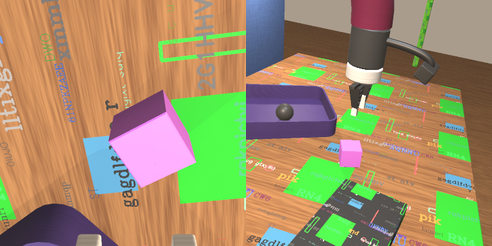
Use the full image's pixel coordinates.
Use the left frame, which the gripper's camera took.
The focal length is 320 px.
How far am I from the cube at pixel (151, 139), measured at the fingertips (inches)? Round it.
Answer:
3 inches
